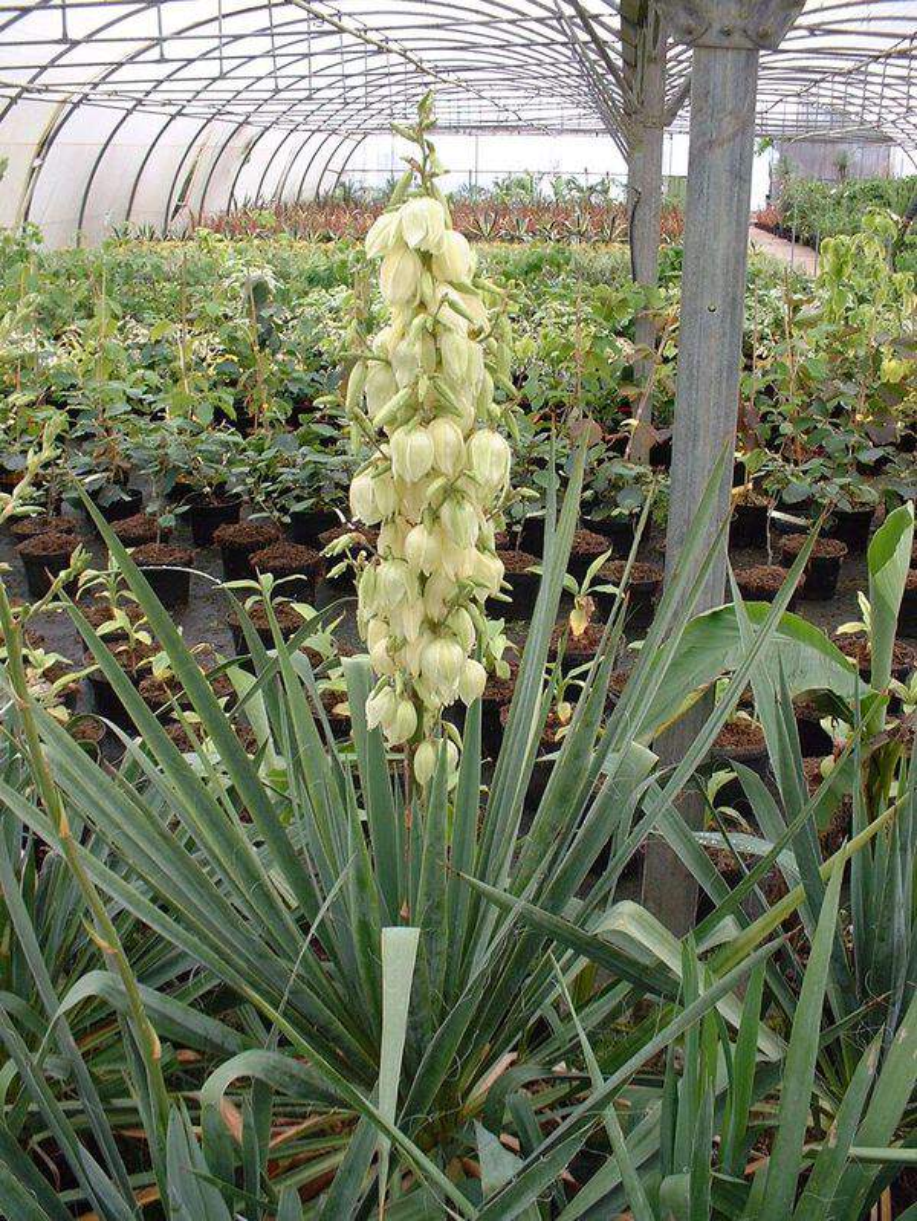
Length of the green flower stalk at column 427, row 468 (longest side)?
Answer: 70 cm.
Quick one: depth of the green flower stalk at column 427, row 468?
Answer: 185 cm.
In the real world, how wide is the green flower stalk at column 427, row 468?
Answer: 15 cm.
